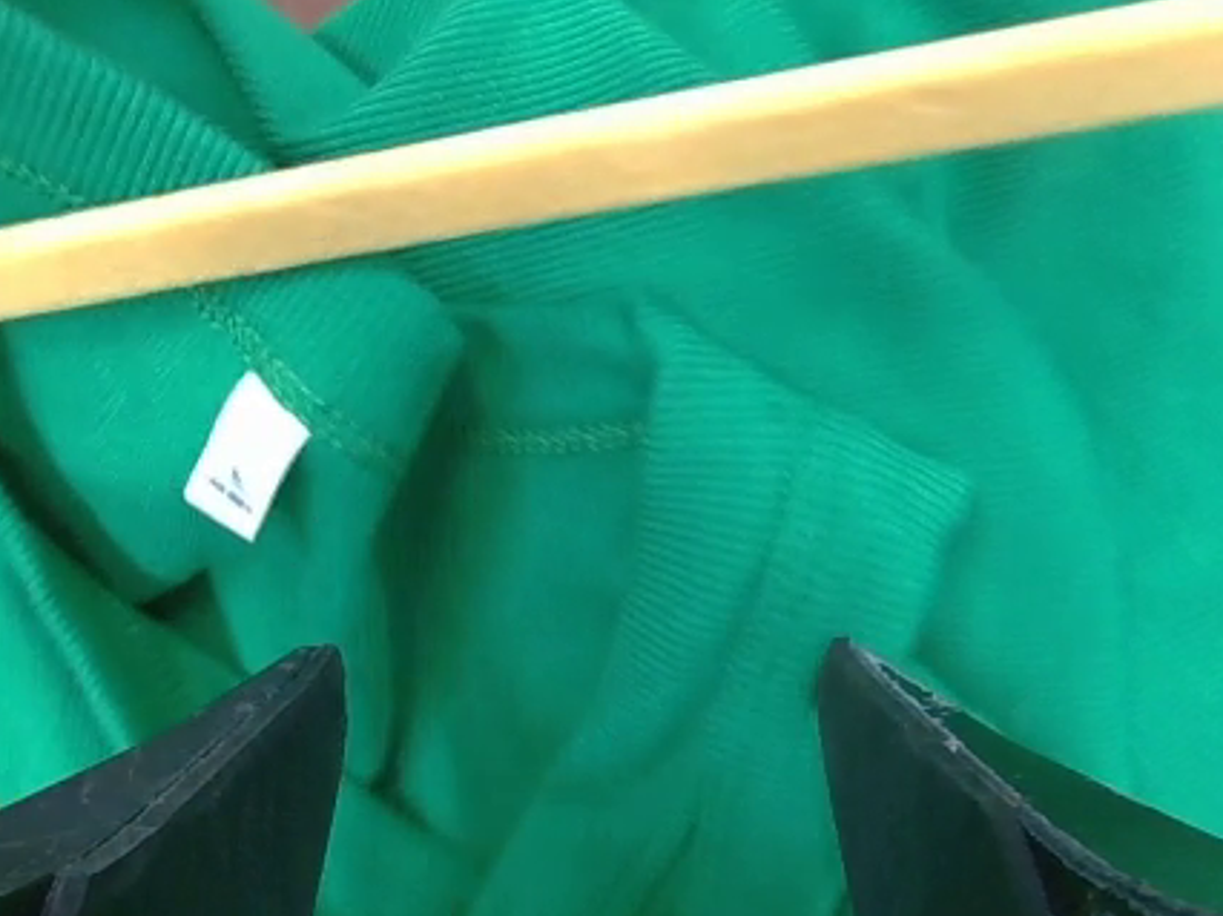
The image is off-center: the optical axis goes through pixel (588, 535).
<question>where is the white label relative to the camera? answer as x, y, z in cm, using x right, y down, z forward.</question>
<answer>(-4.1, -1.2, 14.0)</answer>
